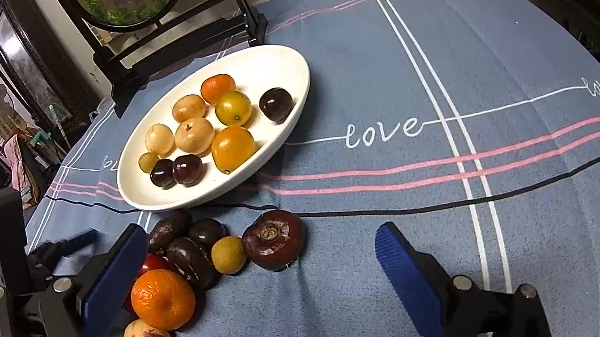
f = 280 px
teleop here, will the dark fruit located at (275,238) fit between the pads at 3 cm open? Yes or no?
No

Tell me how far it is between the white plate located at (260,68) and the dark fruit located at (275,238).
That's roughly 23.9 cm.

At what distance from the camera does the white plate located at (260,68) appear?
34.7 cm from the camera.

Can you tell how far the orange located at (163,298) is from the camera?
Maybe 15.3 cm.

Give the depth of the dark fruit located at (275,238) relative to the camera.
Somewhere near 17.0 cm.

